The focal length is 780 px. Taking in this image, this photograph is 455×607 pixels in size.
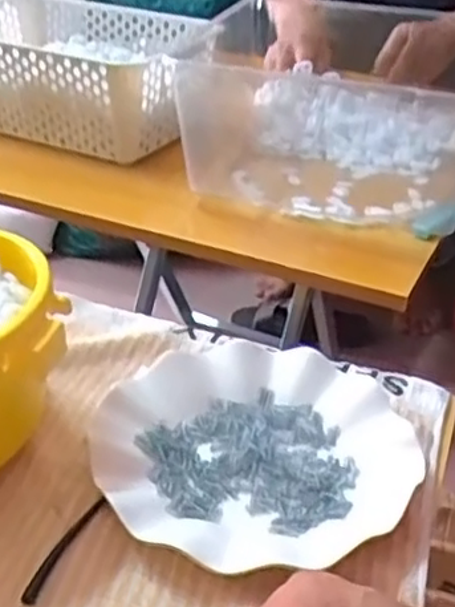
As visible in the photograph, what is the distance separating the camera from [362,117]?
3.002 ft

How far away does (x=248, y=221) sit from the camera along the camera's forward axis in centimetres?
75.1

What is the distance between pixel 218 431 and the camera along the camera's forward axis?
48.4cm

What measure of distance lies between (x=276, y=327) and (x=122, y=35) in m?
0.65

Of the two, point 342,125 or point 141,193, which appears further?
point 342,125

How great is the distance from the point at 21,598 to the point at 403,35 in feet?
2.94

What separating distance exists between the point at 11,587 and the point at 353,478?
19.5 cm

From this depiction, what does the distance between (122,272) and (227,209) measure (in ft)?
2.72

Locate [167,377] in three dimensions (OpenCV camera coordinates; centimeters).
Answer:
(-3.8, 4.8, 49.8)

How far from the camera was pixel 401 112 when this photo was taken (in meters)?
0.92

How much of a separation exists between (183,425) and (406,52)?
79.7 centimetres

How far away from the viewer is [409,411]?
1.676 feet

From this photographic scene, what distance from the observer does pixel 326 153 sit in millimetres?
892

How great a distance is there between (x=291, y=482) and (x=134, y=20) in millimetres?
701

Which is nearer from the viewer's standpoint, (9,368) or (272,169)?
(9,368)

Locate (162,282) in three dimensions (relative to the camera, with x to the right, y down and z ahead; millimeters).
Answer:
(-104, -33, 1249)

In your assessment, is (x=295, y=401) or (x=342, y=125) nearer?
(x=295, y=401)

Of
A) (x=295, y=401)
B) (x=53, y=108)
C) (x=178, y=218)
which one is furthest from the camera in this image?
(x=53, y=108)

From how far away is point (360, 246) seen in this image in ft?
2.32

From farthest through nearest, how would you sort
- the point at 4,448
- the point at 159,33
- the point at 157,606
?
1. the point at 159,33
2. the point at 4,448
3. the point at 157,606

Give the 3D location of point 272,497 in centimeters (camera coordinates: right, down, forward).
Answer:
(2.5, 10.9, 43.5)

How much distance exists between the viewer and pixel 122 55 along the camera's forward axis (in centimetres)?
94.6

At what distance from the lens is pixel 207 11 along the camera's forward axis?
56.50 inches
